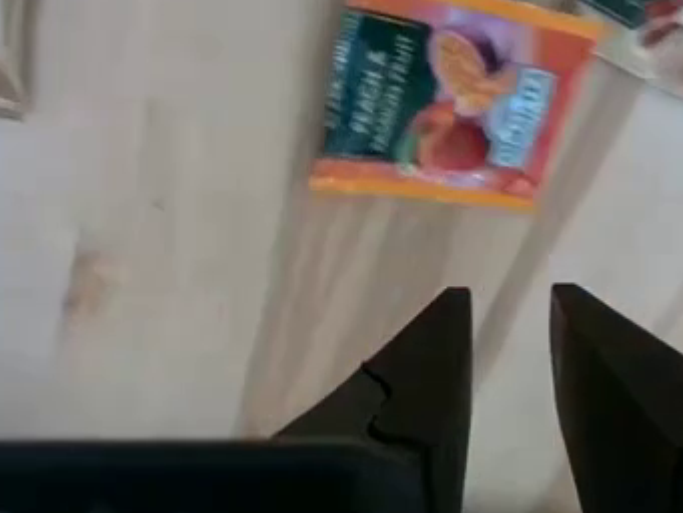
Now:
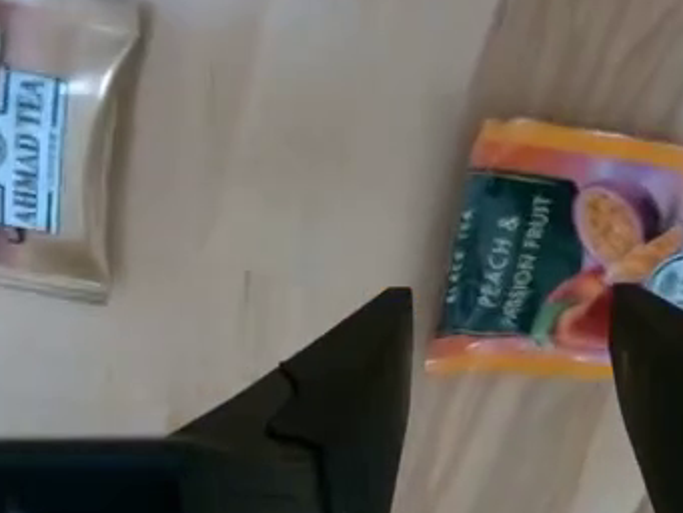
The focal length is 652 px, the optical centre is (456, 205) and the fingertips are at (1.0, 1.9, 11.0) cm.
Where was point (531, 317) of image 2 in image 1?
[397, 142]
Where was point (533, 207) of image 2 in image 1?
[396, 44]
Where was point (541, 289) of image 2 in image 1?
[404, 117]
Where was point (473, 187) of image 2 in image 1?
[348, 24]
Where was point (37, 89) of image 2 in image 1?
out of view
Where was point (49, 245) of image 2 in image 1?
out of view
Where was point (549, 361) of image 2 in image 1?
[415, 184]
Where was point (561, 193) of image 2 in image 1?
[419, 33]
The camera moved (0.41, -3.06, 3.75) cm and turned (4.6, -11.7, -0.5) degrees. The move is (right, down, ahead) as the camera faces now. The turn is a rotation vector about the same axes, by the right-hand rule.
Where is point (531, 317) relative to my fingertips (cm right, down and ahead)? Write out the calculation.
Same point in image 1: (397, 142)
Lens distortion: small
Corrected for the turn = (397, 142) rotated by (-4.6, 11.7, 0.5) degrees = (531, 195)
Shift in y = 195 − 317 = -122 px
Pixels from centre = 195 − 205 = -10 px
Depth = (focal length × move down − pixels from centre × move ahead) ÷ shift = (652 × (-3.06) − (-10) × 3.75) ÷ (-122) = (-1995.12 − (-37.5)) ÷ (-122) = -1957.62 ÷ (-122) = 16.0 cm
Right of the camera = (x − centre x) × depth ÷ focal length = (531 − 456) × 16.0 ÷ 652 = 1.8 cm
Down from the camera = (y − centre y) × depth ÷ focal length = (317 − 205) × 16.0 ÷ 652 = 2.7 cm
Offset = (right, down, depth) − fingertips = (1.8, 2.7, 16.0) − (1.0, 1.9, 11.0) = (0.8, 0.8, 5.0) cm
If I closed now, would that point be between the fingertips? no
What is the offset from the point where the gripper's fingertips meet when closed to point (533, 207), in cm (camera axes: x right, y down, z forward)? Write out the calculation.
Same point in image 1: (396, 44)
Lens distortion: small
Corrected for the turn = (396, 44) rotated by (-4.6, 11.7, 0.5) degrees = (531, 99)
Shift in y = 99 − 207 = -108 px
Pixels from centre = 99 − 205 = -106 px
Depth = (focal length × move down − pixels from centre × move ahead) ÷ shift = (652 × (-3.06) − (-106) × 3.75) ÷ (-108) = (-1995.12 − (-397.5)) ÷ (-108) = -1597.62 ÷ (-108) = 14.8 cm
Right of the camera = (x − centre x) × depth ÷ focal length = (533 − 456) × 14.8 ÷ 652 = 1.7 cm
Down from the camera = (y − centre y) × depth ÷ focal length = (207 − 205) × 14.8 ÷ 652 = 0.0 cm
Offset = (right, down, depth) − fingertips = (1.7, 0.0, 14.8) − (1.0, 1.9, 11.0) = (0.7, -1.9, 3.8) cm
If I closed now, would that point be between the fingertips? no
